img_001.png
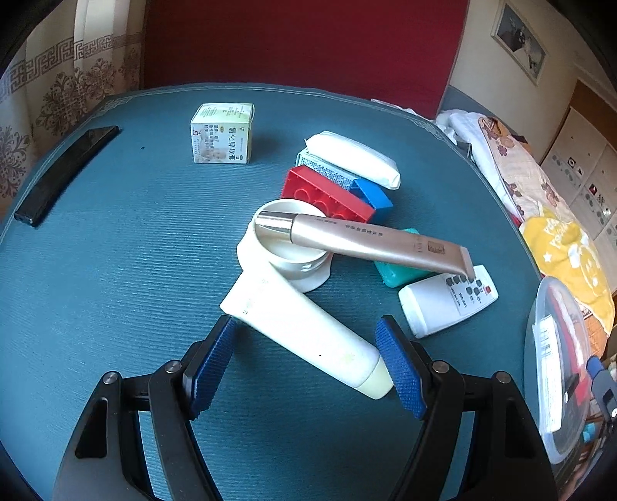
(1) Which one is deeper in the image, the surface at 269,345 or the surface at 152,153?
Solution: the surface at 152,153
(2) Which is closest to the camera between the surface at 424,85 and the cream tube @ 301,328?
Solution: the cream tube @ 301,328
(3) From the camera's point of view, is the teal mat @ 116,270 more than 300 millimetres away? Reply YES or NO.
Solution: NO
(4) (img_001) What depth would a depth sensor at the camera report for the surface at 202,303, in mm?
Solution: about 128 millimetres
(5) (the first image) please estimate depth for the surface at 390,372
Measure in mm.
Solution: about 89 millimetres
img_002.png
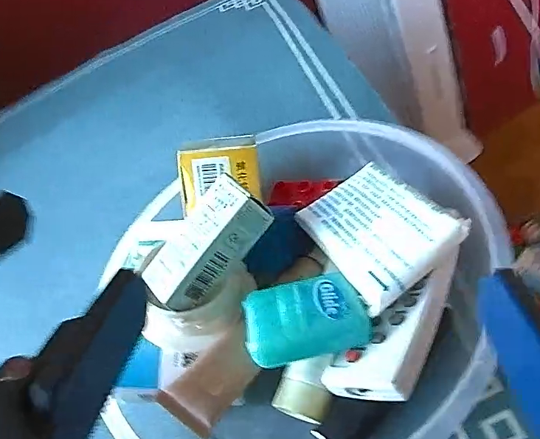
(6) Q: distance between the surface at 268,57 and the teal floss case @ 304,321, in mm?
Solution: about 345 millimetres
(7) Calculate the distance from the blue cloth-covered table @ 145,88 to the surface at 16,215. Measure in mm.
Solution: about 419 millimetres
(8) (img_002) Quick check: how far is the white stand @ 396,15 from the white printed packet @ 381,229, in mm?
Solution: about 868 millimetres
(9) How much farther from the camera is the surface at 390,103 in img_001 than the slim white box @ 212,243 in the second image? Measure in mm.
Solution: 859 millimetres
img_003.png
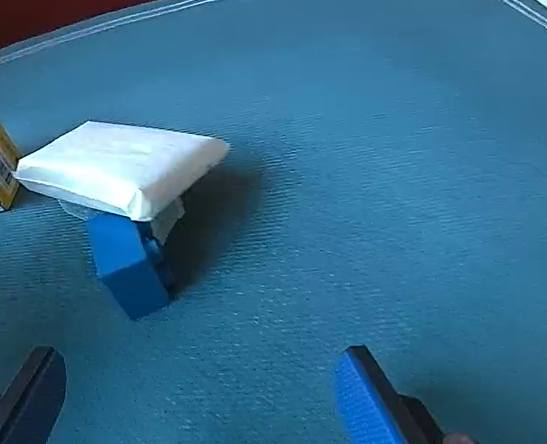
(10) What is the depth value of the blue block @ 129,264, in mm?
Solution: about 154 millimetres
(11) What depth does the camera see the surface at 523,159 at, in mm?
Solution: about 204 millimetres
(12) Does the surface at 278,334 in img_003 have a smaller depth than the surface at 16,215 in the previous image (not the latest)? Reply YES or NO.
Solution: NO
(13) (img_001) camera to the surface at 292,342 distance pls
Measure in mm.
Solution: about 111 millimetres
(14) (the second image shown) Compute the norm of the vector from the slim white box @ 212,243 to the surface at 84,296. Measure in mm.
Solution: about 181 millimetres
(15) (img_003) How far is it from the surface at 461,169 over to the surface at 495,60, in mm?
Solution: about 122 millimetres
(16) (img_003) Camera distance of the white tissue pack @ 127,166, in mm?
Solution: about 166 millimetres
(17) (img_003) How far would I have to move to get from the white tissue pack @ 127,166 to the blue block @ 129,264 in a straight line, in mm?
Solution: about 39 millimetres
